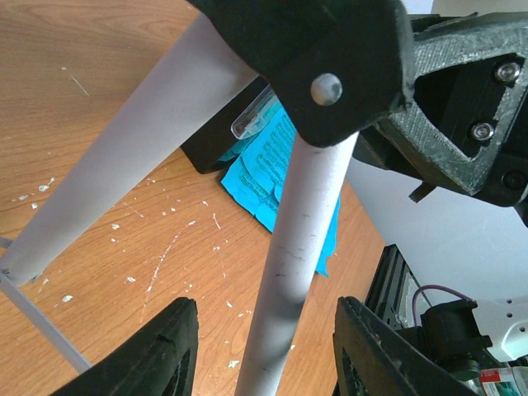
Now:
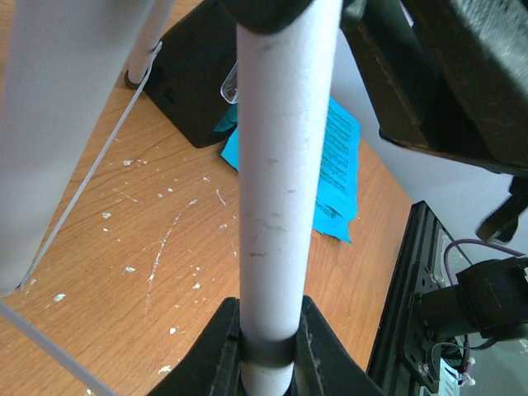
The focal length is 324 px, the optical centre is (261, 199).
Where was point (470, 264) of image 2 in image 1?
[430, 306]
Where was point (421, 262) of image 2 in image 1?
[388, 302]
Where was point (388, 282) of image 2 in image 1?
hidden
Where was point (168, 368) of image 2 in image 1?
hidden
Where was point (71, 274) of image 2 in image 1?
[79, 278]
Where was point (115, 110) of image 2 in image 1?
hidden
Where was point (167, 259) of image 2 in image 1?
[164, 273]
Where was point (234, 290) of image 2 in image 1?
[221, 309]
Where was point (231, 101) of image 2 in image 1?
[239, 136]
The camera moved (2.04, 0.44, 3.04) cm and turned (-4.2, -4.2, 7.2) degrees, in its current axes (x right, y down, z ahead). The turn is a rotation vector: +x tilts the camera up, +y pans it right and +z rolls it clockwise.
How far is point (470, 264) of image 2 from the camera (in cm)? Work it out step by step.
Match in image 1: (430, 306)
Lens distortion: small
With the camera's turn undone = (430, 306) rotated by (4.2, 4.2, -7.2) degrees = (469, 260)
Shift in y = 260 - 264 = -4 px, too small to triangulate
Estimated depth ~ 69.4 cm
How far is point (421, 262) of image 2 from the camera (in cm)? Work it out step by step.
Match in image 1: (388, 302)
Lens distortion: small
With the camera's turn undone = (388, 302) rotated by (4.2, 4.2, -7.2) degrees = (424, 261)
Shift in x = 424 - 421 = 3 px, too small to triangulate
Estimated depth ~ 54.2 cm
